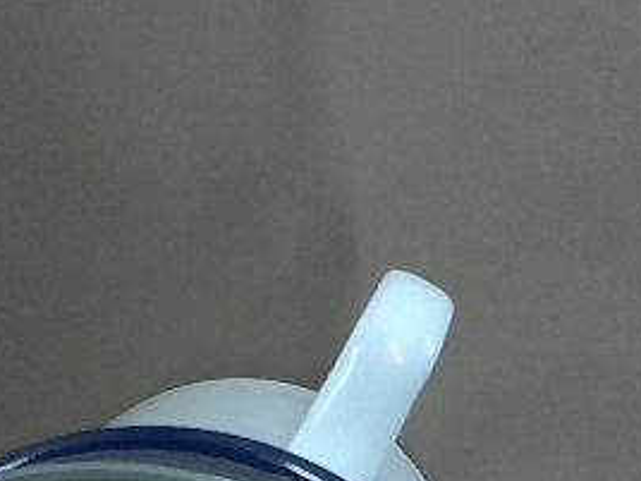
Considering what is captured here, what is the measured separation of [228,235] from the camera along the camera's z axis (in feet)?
0.85

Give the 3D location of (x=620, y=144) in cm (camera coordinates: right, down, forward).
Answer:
(6.9, -2.2, 25.1)

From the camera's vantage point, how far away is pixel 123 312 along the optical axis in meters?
0.26

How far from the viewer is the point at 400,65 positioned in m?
0.25

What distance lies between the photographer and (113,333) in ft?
0.85

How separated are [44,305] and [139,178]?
1.43 inches

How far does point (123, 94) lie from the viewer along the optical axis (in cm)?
25.9

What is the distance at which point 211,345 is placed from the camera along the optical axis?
259 mm

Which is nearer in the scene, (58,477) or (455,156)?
(58,477)

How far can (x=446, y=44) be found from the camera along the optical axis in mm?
253

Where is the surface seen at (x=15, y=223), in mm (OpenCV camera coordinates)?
(-70, -4, 261)

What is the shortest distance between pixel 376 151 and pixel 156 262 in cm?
5.7

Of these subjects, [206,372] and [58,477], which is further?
[206,372]

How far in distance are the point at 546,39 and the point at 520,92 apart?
0.045 ft

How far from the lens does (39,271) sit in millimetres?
261

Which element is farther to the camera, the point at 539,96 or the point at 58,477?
the point at 539,96

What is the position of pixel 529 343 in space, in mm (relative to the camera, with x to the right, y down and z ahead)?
(48, 23, 253)

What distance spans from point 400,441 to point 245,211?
63mm

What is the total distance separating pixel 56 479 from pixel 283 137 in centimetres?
10.5

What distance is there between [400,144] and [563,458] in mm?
80

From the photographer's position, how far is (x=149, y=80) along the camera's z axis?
0.847ft
